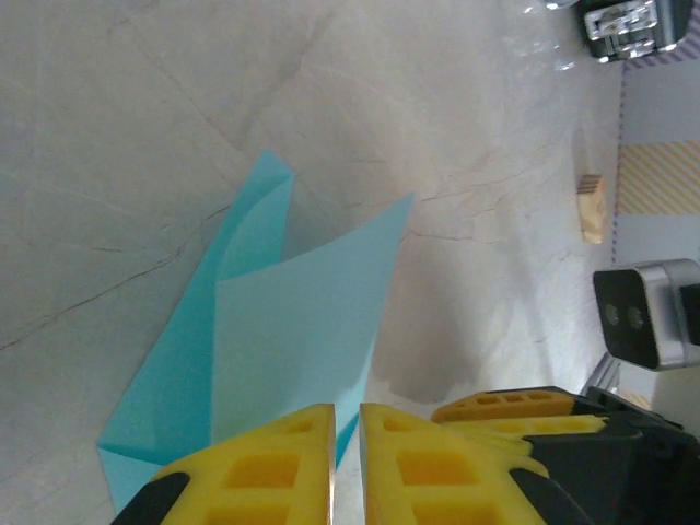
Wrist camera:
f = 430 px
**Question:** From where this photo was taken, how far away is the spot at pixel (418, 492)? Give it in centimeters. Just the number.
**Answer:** 5.9

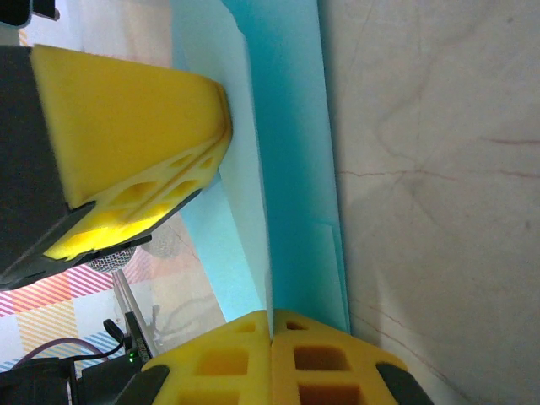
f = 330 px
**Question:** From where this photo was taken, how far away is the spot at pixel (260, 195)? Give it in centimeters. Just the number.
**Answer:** 8.8

